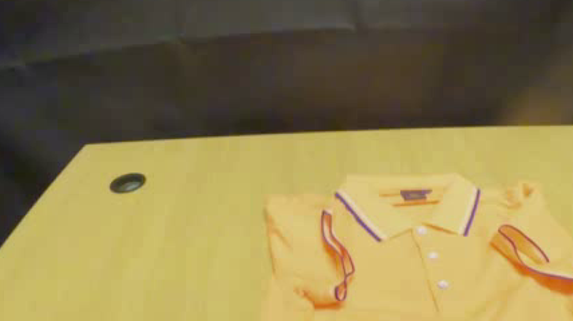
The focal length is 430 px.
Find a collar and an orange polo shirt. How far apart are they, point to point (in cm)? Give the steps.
Collar: at (386, 220), depth ≈ 49.8 cm
Orange polo shirt: at (434, 277), depth ≈ 41.3 cm
Gap across the image ≈ 7.0 cm
Depth gap = 49.8 - 41.3 = 8.5 cm
Distance = sqrt(gap across the image^2 + depth gap^2) = sqrt(7.0^2 + 8.5^2) = 11.0 cm
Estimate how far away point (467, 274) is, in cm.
41.3
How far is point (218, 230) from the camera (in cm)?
49.1
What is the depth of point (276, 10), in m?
0.670
